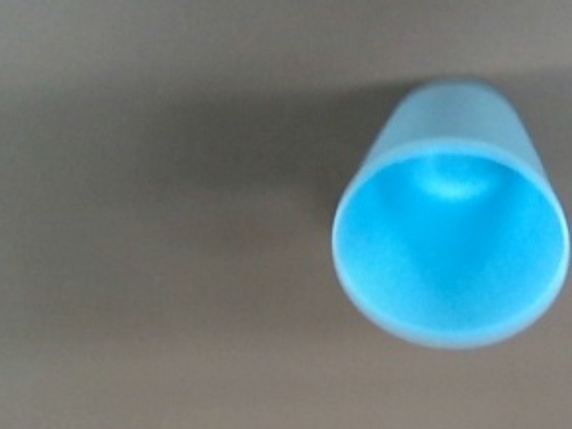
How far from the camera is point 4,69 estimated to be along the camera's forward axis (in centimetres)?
33.9

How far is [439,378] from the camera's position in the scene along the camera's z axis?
0.376 meters

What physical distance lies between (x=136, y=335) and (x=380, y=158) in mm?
208

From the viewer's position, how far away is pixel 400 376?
0.380 m

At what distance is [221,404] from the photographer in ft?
1.361

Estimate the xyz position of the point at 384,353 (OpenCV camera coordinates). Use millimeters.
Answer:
(49, 68, 375)

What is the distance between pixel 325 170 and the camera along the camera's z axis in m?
0.331

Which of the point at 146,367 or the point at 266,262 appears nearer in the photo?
the point at 266,262

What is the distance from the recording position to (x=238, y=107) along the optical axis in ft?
1.065

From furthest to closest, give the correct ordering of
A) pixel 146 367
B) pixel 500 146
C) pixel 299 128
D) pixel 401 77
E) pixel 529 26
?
pixel 146 367 → pixel 299 128 → pixel 401 77 → pixel 529 26 → pixel 500 146

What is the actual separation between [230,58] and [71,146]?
0.087 metres

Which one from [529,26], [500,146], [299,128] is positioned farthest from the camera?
[299,128]

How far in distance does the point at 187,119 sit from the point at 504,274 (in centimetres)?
14.9

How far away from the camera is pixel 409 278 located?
28.4 centimetres

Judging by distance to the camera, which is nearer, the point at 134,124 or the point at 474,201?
the point at 474,201

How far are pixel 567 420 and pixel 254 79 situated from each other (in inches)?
9.02

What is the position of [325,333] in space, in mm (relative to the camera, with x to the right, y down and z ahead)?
(20, 58, 376)

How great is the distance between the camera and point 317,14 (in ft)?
0.971

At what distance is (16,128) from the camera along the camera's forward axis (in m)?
0.353

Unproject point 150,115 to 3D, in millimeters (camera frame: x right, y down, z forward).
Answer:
(-57, -43, 336)

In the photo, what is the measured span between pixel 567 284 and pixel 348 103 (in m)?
0.129

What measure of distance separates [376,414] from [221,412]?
0.272ft

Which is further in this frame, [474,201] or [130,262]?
[130,262]
